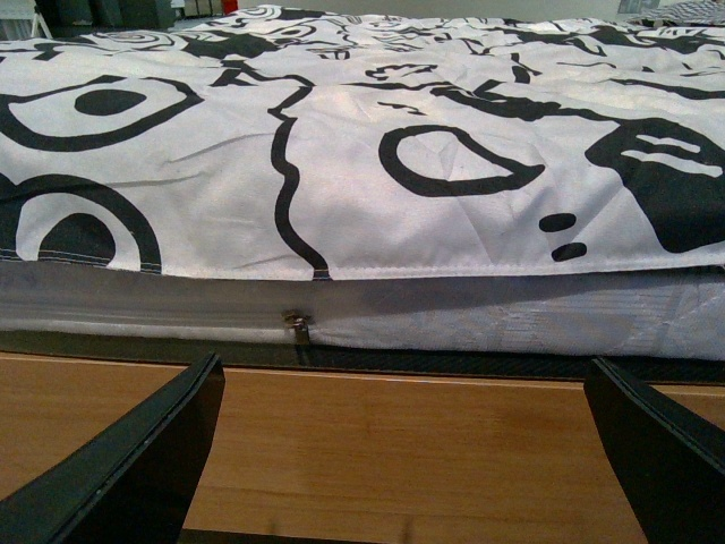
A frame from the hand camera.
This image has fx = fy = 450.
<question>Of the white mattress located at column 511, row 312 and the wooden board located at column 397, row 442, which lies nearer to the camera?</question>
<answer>white mattress</answer>
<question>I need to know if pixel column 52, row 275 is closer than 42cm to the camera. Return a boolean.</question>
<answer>True</answer>
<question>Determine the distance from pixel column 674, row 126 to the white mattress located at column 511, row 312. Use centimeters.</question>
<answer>13.1</answer>
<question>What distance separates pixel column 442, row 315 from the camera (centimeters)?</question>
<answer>22.4</answer>
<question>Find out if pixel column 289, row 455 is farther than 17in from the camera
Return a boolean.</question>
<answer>False</answer>
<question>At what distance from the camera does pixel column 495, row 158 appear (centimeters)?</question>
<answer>21.0</answer>
